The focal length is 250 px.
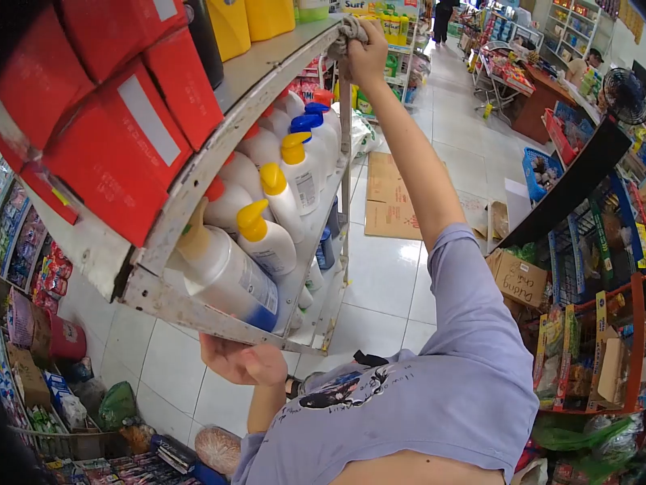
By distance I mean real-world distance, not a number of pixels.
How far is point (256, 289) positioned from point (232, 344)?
0.254 ft

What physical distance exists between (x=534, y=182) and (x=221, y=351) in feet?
4.173

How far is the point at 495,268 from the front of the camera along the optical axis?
1.008 meters

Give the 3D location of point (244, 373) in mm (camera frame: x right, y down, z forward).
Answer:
(-76, 122, 201)

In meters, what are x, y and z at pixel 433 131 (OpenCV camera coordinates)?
(0.968, -1.002, 1.896)

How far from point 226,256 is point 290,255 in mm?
154

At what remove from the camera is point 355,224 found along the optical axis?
157.7cm

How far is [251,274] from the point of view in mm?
265

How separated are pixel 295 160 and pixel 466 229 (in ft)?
0.790

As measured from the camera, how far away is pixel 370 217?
1557 millimetres

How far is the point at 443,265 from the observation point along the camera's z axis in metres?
0.234

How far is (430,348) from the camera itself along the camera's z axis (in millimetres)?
249

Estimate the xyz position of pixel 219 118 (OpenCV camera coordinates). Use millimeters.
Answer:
(-59, -69, 116)

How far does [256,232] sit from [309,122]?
0.183 meters

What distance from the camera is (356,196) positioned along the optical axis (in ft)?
5.420

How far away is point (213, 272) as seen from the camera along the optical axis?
0.210 m

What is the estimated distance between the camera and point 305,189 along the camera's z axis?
15.22 inches
